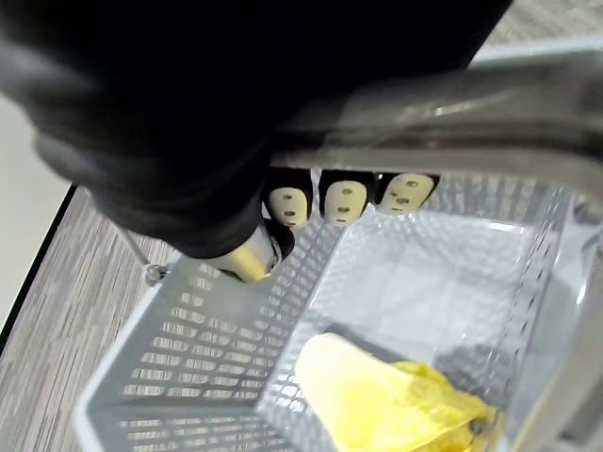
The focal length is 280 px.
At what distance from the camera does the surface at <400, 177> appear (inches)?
3.7 in.
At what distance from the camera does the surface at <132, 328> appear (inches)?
8.0 in.
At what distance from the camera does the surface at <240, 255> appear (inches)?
3.8 in.
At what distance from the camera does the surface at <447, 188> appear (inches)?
11.5 in.
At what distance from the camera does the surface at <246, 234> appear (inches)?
3.4 in.
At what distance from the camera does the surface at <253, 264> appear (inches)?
4.1 in.
